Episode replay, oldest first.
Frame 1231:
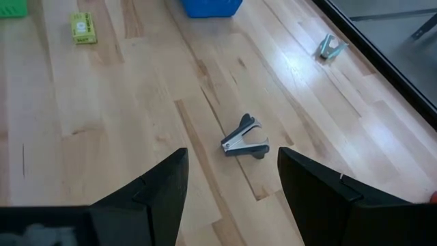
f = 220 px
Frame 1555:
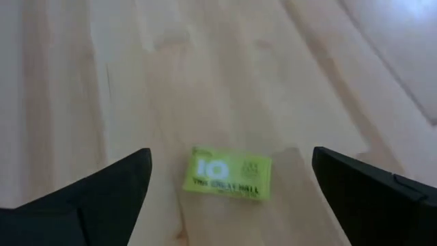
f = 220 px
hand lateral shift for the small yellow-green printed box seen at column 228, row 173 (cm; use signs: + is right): -0.3
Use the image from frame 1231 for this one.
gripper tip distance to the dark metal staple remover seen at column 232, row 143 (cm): 15.7
